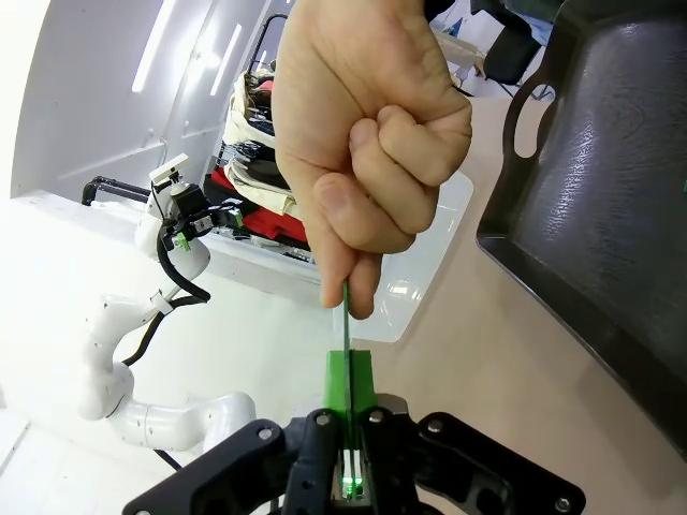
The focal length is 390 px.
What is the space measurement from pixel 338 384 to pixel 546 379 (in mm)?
249

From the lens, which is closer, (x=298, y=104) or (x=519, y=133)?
(x=298, y=104)

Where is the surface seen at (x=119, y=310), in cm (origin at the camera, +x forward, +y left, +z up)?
(74.5, 48.8, -9.6)

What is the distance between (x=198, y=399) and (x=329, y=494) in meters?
2.204

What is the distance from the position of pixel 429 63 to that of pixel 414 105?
19mm

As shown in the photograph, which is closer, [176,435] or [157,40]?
[176,435]

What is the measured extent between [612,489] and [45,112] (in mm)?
2534

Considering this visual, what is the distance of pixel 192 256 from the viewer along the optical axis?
75.5 cm

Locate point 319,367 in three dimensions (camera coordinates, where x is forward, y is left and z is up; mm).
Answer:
(1961, 126, -522)

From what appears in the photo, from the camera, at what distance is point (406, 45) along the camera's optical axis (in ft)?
0.446

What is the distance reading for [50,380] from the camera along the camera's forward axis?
196.1 centimetres

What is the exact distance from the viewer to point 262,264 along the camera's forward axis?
6.806 ft

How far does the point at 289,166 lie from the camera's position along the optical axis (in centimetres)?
17.6

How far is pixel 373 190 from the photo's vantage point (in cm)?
16.5

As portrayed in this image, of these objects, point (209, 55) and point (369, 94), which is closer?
point (369, 94)

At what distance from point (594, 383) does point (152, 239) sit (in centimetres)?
73.2

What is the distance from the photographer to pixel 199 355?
189.9 centimetres

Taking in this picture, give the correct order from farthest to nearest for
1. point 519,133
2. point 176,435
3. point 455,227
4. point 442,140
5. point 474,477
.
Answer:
point 176,435 → point 455,227 → point 519,133 → point 442,140 → point 474,477

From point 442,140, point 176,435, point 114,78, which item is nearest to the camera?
point 442,140

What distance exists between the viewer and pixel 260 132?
5.260 ft

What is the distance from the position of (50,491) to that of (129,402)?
8.119ft

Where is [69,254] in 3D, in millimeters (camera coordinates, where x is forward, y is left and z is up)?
(1646, 1412, 61)

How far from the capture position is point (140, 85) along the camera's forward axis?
2640 mm
